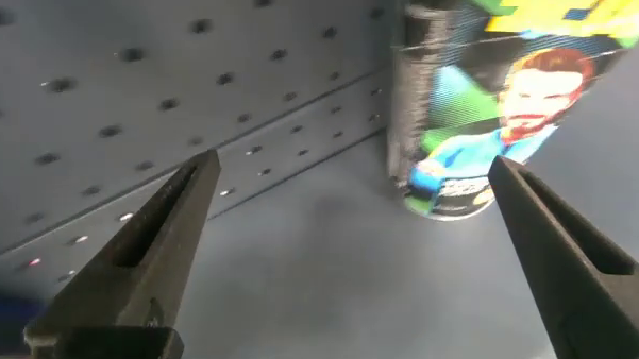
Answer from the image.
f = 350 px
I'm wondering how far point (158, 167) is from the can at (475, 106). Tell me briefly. Straight-line distance, the can at (475, 106) to point (158, 167): 0.140m.
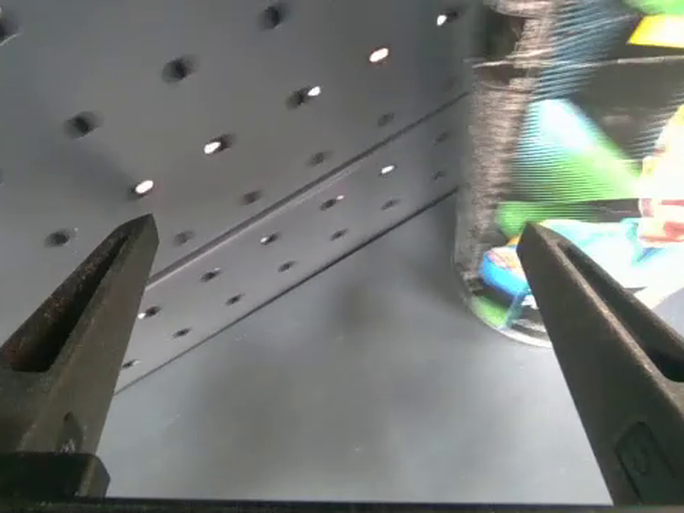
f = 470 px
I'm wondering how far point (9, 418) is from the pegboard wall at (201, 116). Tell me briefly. Straight-line distance, the pegboard wall at (201, 116) to point (9, 418): 0.077m.
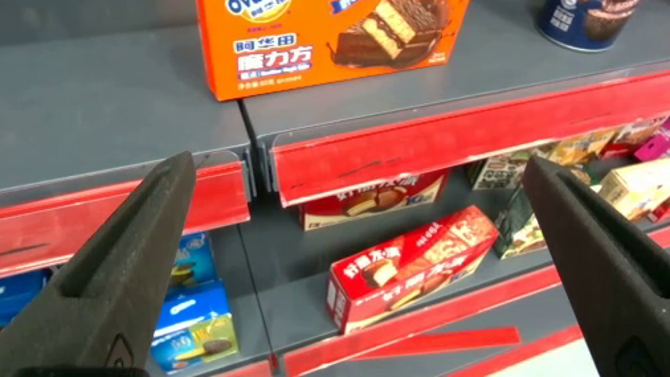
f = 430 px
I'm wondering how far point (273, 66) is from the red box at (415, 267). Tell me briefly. Straight-line distance, the red box at (415, 267) to point (273, 66): 0.357m.
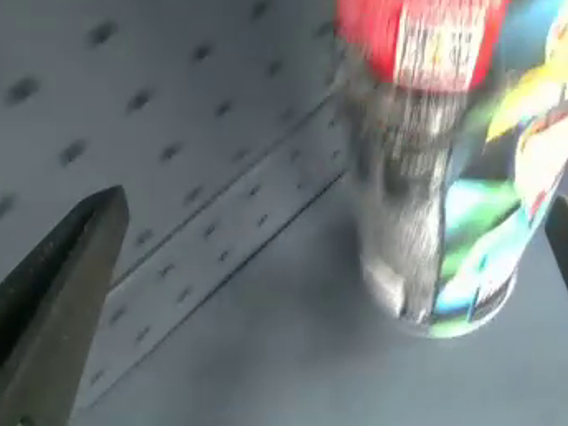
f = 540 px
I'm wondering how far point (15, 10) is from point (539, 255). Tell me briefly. Straight-line distance, point (539, 255) to point (15, 10): 0.213m.
